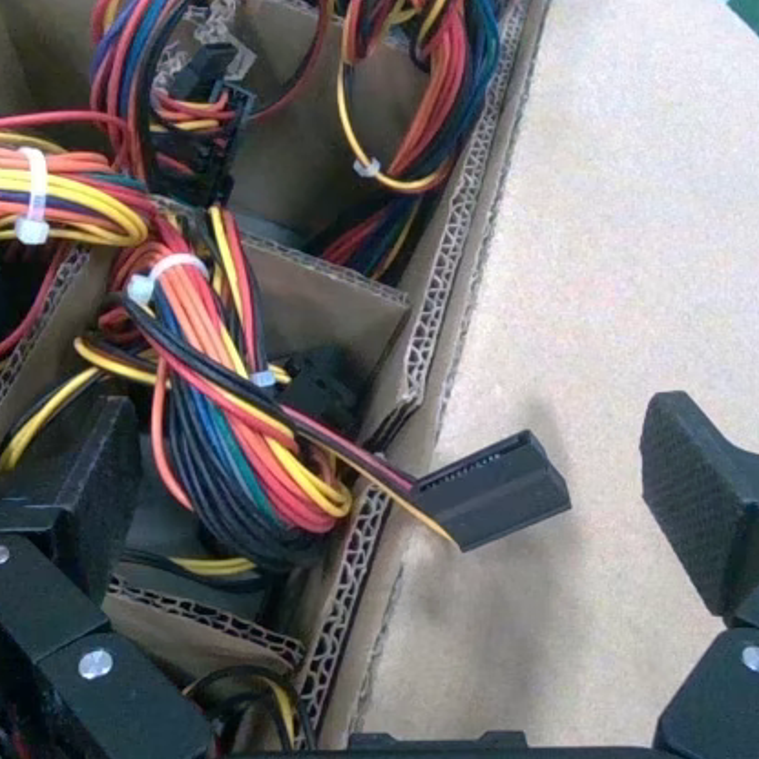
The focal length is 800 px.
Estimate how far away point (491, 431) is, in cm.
17.5
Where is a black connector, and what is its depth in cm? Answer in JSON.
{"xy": [495, 491], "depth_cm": 13.7}
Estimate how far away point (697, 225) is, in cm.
23.8
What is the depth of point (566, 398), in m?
0.189
